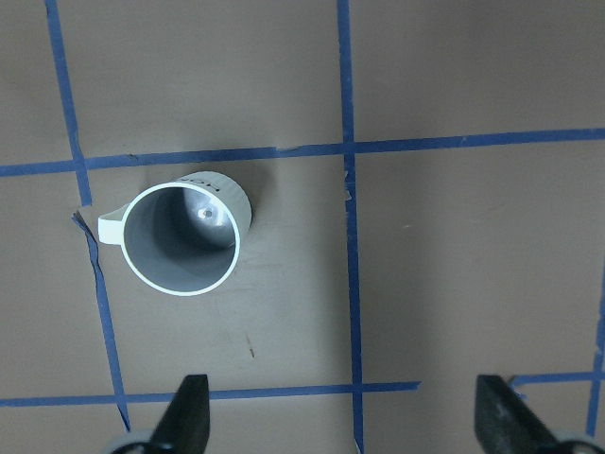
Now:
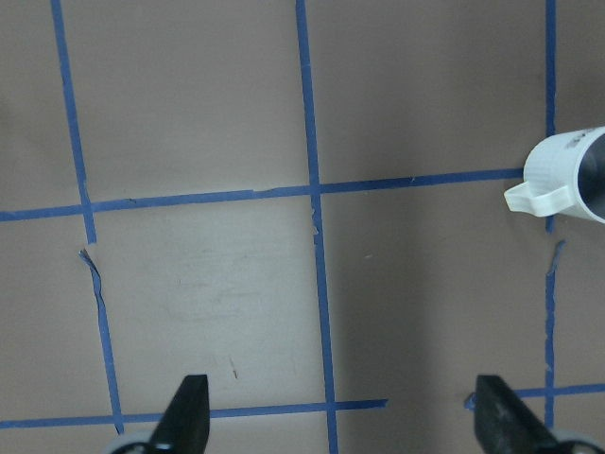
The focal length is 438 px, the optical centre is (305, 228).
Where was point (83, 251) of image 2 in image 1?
[77, 214]
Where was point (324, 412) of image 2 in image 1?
[350, 394]
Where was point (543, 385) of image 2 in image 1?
[590, 369]
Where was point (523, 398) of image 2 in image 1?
[565, 382]
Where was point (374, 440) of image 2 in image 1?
[402, 423]
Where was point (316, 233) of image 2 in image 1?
[348, 198]
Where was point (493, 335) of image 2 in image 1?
[540, 315]
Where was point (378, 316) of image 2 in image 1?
[414, 293]
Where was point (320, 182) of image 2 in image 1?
[355, 139]
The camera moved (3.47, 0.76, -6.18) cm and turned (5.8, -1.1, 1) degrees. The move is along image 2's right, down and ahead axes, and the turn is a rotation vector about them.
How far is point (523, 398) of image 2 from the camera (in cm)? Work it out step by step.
Same point in image 1: (565, 382)
Lens distortion: small
Without the rotation = (565, 382) rotated by (-5.8, 1.1, -1) degrees = (591, 431)
Parallax in x = 591 - 523 = 68 px
Pixels from centre = 591 - 305 = 286 px
Depth = (focal length * move right - pixels from centre * move ahead) / parallax = (438 * 3.47 - 286 * (-6.18)) / 68 = (1519.86 - (-1767.48)) / 68 = 3287.34 / 68 = 48.3 cm
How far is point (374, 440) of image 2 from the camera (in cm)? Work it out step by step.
Same point in image 1: (402, 423)
Lens distortion: small
Without the rotation = (402, 423) rotated by (-5.8, 1.1, -1) degrees = (420, 478)
Parallax in x = 420 - 374 = 46 px
Pixels from centre = 420 - 305 = 115 px
Depth = (focal length * move right - pixels from centre * move ahead) / parallax = (438 * 3.47 - 115 * (-6.18)) / 46 = (1519.86 - (-710.7)) / 46 = 2230.56 / 46 = 48.5 cm
